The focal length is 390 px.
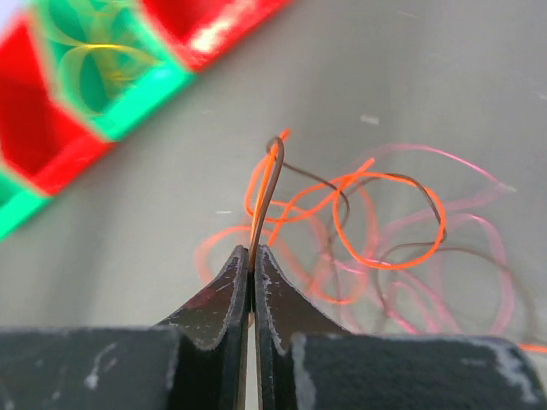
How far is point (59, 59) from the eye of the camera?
0.396 meters

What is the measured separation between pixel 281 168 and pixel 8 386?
0.327m

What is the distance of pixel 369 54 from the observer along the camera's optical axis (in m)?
0.325

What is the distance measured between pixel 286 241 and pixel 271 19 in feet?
0.685

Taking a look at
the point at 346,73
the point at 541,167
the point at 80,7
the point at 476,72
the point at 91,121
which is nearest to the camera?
the point at 541,167

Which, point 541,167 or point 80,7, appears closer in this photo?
point 541,167

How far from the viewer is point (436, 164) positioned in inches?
11.72

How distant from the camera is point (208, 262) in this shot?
0.382m

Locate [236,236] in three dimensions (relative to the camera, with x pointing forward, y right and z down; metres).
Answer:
(0.369, -0.035, 0.030)

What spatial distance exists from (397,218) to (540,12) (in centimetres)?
17.3

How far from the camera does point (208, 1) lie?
39.9cm

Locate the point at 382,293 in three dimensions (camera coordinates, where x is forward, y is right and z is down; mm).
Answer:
(309, 85, 69)

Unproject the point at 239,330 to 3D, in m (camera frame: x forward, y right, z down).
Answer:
(0.074, -0.006, 0.024)

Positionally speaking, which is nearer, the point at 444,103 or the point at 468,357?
the point at 468,357

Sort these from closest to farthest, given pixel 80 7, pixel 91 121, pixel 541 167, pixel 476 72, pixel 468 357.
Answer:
pixel 468 357 < pixel 541 167 < pixel 476 72 < pixel 91 121 < pixel 80 7

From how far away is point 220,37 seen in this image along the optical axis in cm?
35.5

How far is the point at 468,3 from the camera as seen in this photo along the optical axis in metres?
0.294

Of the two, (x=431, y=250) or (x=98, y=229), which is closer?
(x=431, y=250)

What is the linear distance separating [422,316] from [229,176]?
0.677 feet

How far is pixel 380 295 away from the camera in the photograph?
0.310 metres

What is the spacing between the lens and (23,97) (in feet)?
1.620

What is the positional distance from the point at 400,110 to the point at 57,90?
322mm

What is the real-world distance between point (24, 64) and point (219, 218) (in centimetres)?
33.7
